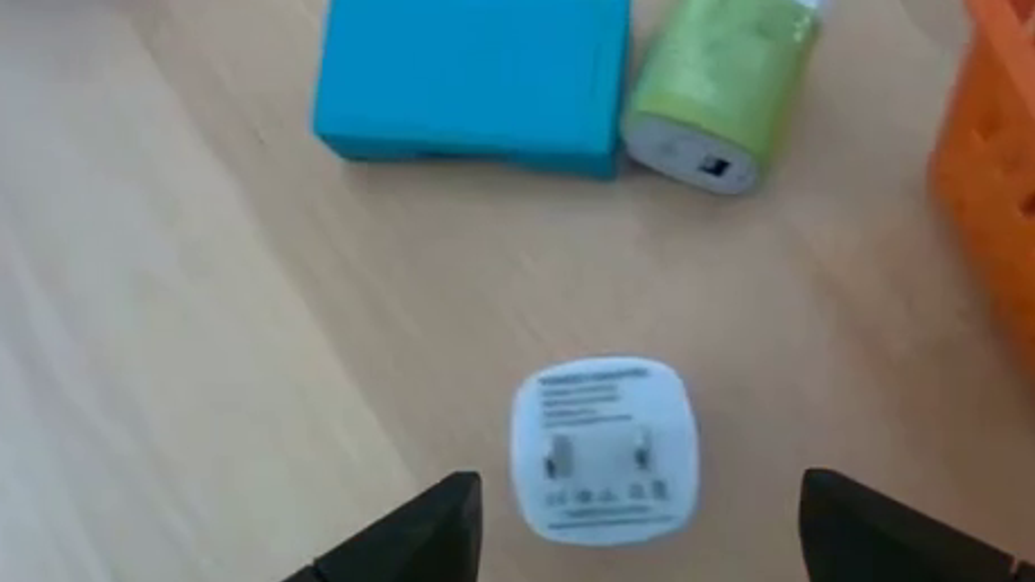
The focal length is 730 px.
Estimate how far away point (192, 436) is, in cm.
16.1
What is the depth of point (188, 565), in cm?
15.8
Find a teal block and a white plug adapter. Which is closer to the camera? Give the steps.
Teal block: pixel (472, 73), depth ≈ 14.5 cm
White plug adapter: pixel (607, 447), depth ≈ 11.7 cm
Depths: 11.7 < 14.5
Closer: white plug adapter
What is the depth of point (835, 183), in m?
0.151
